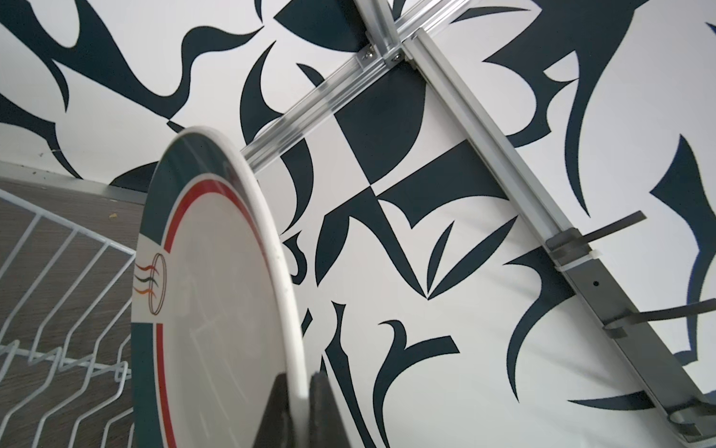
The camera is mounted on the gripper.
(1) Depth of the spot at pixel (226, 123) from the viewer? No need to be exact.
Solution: ~45 centimeters
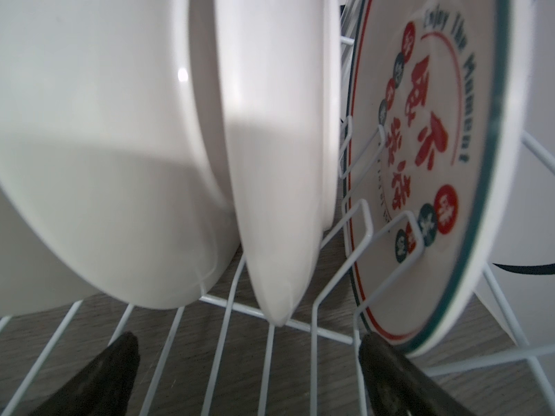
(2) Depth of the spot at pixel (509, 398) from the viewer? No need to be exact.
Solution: ~17 centimeters
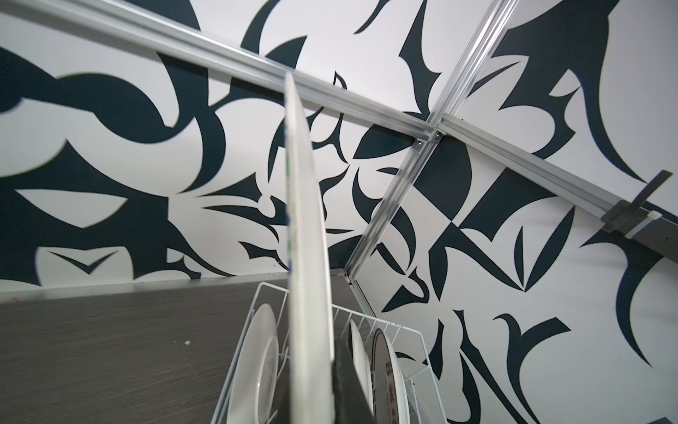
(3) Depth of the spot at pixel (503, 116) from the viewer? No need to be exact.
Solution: ~42 centimeters
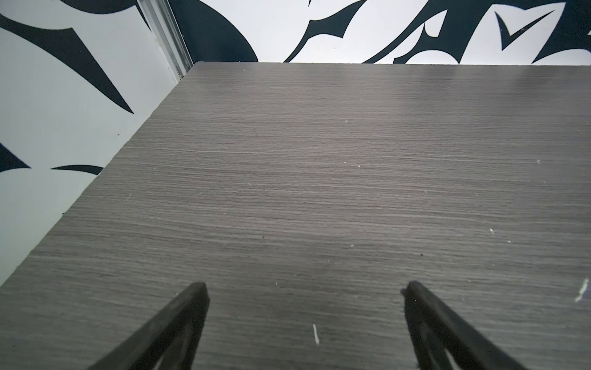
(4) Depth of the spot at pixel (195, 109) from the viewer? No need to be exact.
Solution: ~30 centimeters
